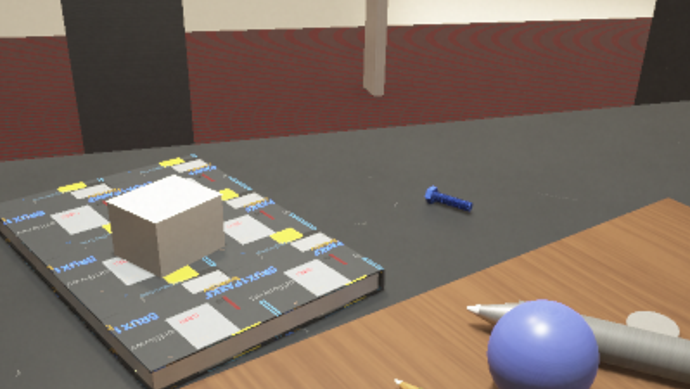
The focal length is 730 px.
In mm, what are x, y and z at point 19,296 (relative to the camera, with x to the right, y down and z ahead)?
(-147, 47, 349)

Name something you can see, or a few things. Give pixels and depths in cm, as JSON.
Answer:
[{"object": "book", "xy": [198, 299], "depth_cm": 32.5}, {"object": "ball", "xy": [543, 357], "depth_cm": 25.6}, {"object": "block", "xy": [166, 225], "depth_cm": 33.4}, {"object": "coin", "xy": [652, 322], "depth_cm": 32.9}]

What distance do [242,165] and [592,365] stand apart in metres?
0.290

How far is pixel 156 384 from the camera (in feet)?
0.946

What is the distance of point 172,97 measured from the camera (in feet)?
5.648

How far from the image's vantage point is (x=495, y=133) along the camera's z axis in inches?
21.92

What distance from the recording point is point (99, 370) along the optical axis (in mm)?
302

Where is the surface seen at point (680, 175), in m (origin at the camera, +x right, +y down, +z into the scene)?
(0.234, -0.014, 0.494)

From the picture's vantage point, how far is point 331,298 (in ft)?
1.105

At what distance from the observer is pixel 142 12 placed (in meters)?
1.627

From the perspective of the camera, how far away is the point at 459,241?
40.3cm

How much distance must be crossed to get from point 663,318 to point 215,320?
205 millimetres

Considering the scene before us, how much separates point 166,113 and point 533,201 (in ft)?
4.580

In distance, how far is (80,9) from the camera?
62.49 inches
